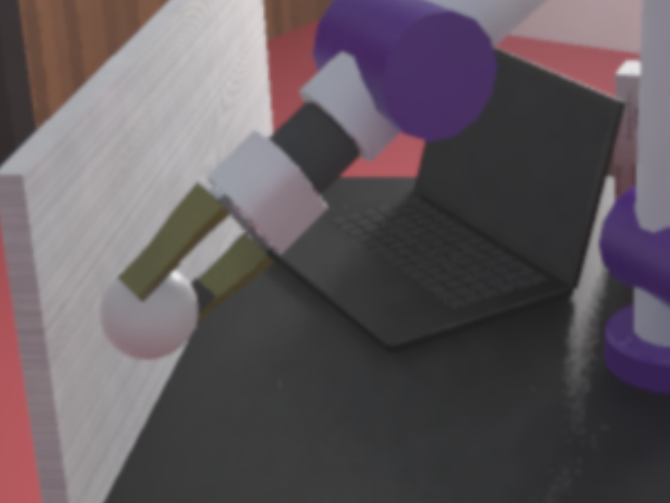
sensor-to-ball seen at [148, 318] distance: 3 feet
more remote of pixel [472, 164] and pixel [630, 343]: Pixel [472, 164]
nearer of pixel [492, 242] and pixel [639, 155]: Pixel [639, 155]
